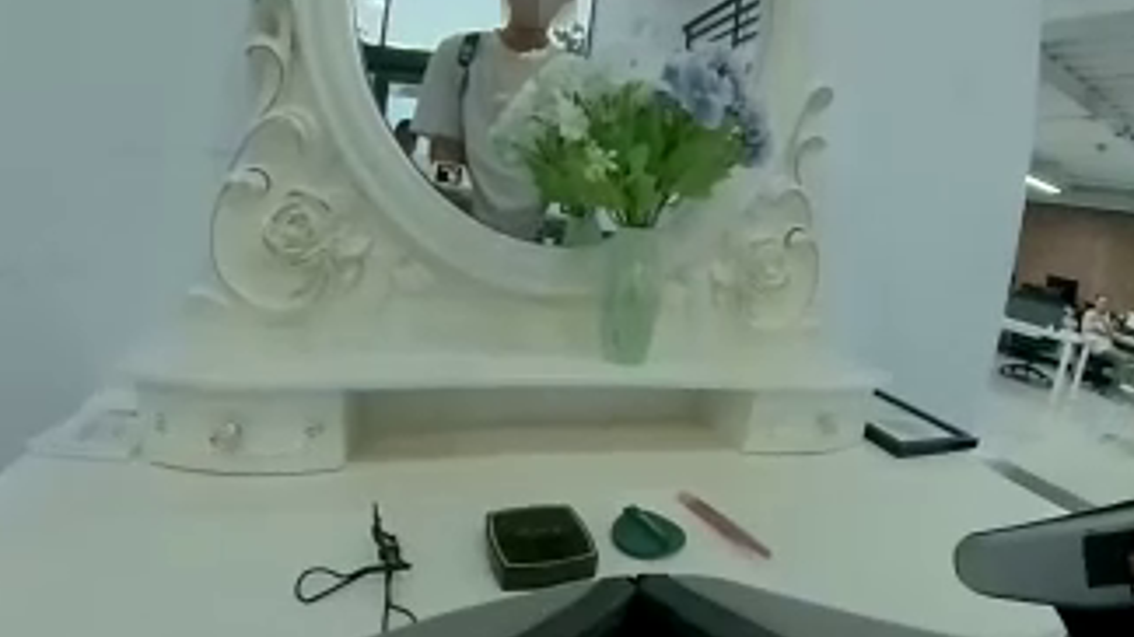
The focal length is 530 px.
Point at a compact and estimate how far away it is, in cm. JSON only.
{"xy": [537, 551], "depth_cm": 31.8}
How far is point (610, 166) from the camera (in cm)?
39.7
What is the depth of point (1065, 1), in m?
2.445
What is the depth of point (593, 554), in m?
0.323
